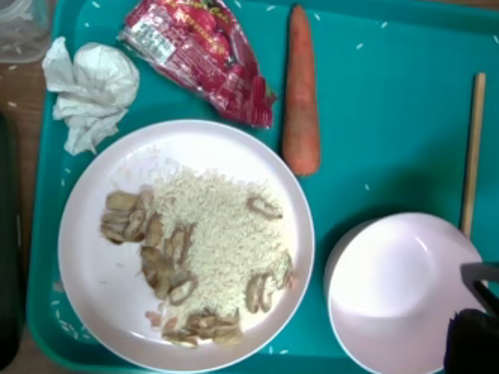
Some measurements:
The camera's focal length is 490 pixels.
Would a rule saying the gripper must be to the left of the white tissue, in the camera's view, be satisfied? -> no
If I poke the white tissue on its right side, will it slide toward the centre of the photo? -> no
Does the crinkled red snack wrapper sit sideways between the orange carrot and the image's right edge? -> no
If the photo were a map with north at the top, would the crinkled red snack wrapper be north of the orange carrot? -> yes
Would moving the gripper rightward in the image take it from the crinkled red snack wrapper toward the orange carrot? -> yes
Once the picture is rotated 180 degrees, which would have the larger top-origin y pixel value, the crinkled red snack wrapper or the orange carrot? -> the crinkled red snack wrapper
